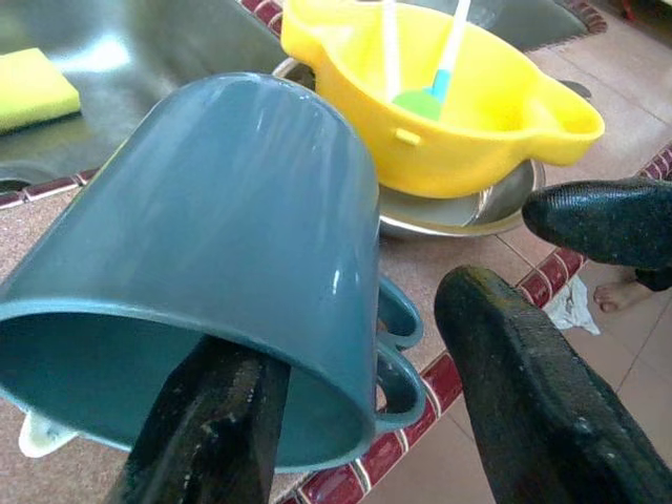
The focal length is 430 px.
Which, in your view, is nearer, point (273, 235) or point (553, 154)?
point (273, 235)

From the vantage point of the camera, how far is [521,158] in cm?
17.7

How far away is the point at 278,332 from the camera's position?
0.068m

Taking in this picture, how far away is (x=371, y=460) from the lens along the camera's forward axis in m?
0.141

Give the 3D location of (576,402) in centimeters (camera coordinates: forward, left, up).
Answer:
(5.7, -3.2, -2.1)

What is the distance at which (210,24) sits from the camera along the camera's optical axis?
1.205 feet

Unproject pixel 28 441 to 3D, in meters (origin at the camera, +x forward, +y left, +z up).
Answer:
(0.116, 0.086, -0.053)

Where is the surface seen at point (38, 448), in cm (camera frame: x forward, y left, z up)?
(11.5, 8.3, -5.5)

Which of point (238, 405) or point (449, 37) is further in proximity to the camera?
point (449, 37)

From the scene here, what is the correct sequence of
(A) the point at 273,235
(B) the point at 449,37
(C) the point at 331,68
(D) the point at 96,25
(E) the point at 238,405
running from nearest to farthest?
1. (E) the point at 238,405
2. (A) the point at 273,235
3. (C) the point at 331,68
4. (B) the point at 449,37
5. (D) the point at 96,25

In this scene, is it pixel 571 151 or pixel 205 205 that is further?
pixel 571 151

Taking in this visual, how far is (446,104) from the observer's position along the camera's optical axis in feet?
0.718

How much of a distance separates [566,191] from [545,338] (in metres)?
0.082

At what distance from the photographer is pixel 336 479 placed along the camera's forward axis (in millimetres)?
135

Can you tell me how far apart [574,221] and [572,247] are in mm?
11

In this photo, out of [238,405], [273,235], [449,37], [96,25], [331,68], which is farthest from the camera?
[96,25]

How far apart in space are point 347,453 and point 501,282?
51 millimetres

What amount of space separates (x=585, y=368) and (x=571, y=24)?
24.00 inches

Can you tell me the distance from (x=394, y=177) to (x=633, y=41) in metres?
0.508

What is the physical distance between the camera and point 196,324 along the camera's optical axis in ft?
0.208

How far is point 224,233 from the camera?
76 mm

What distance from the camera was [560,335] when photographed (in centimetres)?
6.7
